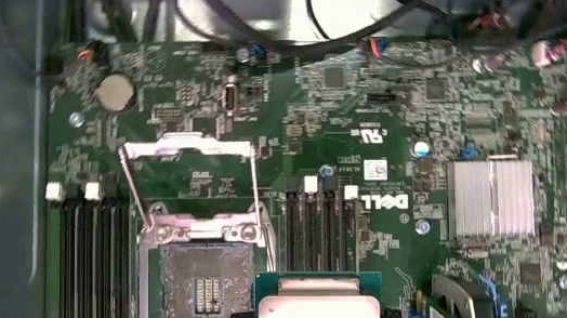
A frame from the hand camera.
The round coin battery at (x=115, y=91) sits 23.8 cm from the camera.
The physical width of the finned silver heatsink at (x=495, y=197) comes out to 4.6 cm.
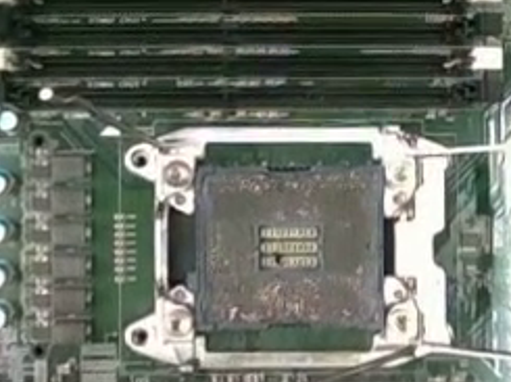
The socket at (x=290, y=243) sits 26.0 cm from the camera.
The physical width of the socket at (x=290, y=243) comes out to 5.7 cm.
